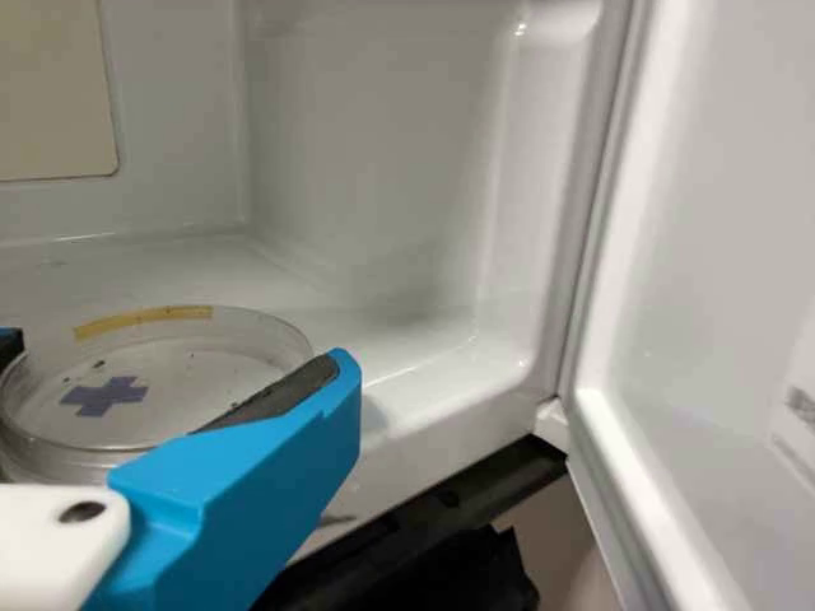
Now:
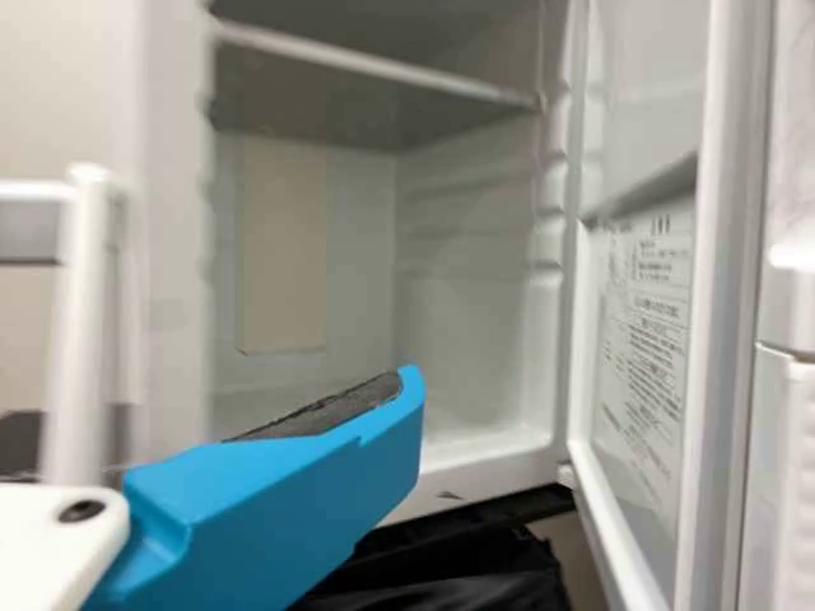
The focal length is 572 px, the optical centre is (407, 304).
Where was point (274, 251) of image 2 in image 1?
out of view
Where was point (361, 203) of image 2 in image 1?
out of view
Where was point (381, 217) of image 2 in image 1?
out of view
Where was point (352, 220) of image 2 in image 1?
out of view
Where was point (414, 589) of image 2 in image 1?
out of view
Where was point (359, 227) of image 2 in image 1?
out of view
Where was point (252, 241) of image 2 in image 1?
out of view
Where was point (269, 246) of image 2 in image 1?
out of view
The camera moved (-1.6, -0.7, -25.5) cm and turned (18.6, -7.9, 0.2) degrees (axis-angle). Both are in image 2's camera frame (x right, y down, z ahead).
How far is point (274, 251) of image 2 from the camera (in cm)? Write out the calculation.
Match in image 1: out of view, so can't triangulate
Depth by eye ≈ 61.5 cm
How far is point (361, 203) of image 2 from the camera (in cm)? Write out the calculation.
Match in image 1: out of view, so can't triangulate
Depth by eye ≈ 65.4 cm
